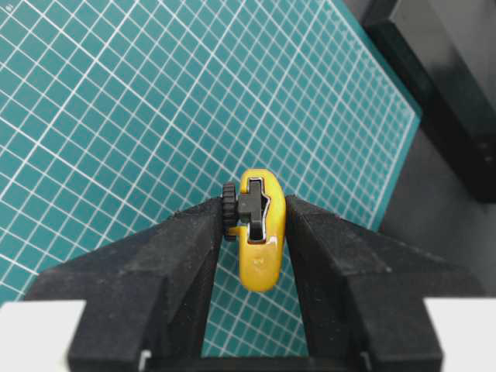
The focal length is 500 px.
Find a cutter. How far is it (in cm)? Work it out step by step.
Pixel: (260, 248)
Edge pixels: (253, 290), (258, 169)
Size in the image = √((258 − 253)² + (290 − 169)²) = 121 px
True size ≈ 3.6 cm
Depth = focal length × true size / size in the image = 500 × 3.6 / 121 = 14.9 cm
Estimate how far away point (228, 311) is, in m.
0.29
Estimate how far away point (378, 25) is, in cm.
35.8
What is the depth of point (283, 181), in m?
0.32
